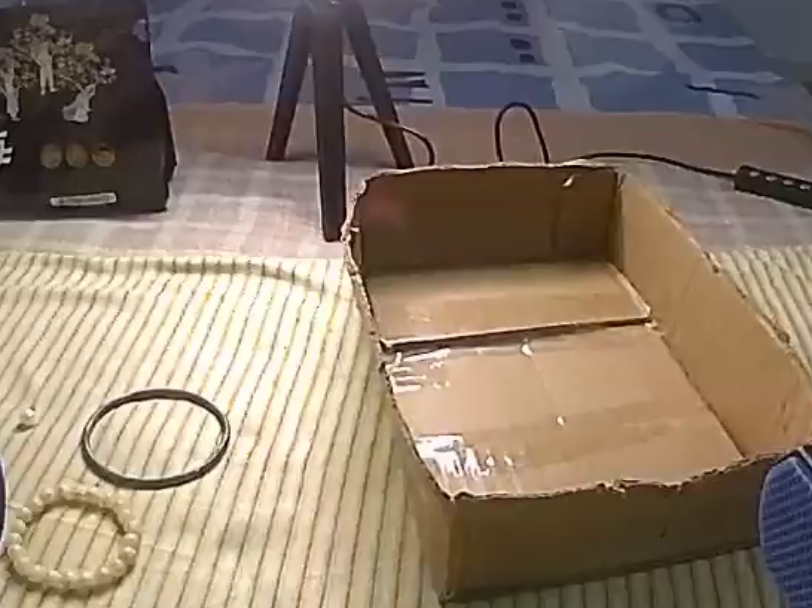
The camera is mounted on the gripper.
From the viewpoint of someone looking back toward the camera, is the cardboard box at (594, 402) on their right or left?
left
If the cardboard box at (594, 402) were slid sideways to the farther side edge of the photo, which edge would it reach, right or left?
left
